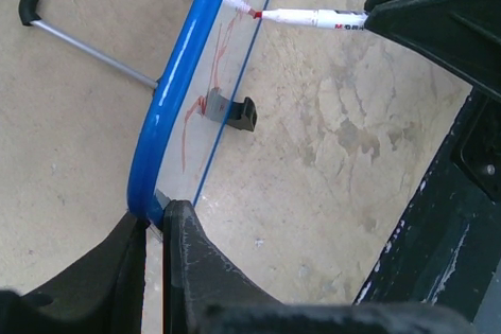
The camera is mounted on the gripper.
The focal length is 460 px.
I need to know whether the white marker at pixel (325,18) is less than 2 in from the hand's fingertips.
no

